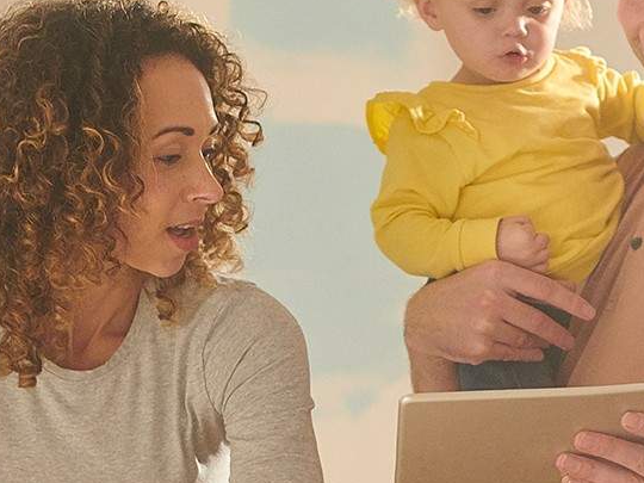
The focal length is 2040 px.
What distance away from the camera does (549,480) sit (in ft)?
5.53

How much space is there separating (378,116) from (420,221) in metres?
0.14

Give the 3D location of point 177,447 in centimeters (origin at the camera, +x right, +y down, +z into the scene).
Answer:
(-14, 19, 193)

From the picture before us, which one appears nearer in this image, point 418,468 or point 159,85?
point 418,468

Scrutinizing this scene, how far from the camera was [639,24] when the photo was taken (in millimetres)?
1895

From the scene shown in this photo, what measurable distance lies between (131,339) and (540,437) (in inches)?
19.7

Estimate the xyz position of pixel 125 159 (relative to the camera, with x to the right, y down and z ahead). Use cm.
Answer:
(-18, -8, 195)

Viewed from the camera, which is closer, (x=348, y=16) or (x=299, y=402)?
(x=299, y=402)

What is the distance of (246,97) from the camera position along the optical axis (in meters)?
2.09

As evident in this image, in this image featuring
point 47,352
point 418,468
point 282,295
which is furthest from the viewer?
point 282,295

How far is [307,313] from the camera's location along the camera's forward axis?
420 centimetres

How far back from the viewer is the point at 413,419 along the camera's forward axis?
1600 mm

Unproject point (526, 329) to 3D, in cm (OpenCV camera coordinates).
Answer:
(20, 9, 202)

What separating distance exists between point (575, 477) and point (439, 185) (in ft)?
2.15

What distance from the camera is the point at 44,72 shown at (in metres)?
1.95

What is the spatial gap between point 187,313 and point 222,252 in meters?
0.11

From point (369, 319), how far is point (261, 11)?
67 cm

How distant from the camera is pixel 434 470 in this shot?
5.43ft

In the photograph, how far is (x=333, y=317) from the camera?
4228mm

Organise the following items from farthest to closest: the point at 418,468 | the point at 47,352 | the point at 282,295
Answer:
the point at 282,295 → the point at 47,352 → the point at 418,468

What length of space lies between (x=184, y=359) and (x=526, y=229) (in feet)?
1.26

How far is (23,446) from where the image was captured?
1.94 meters
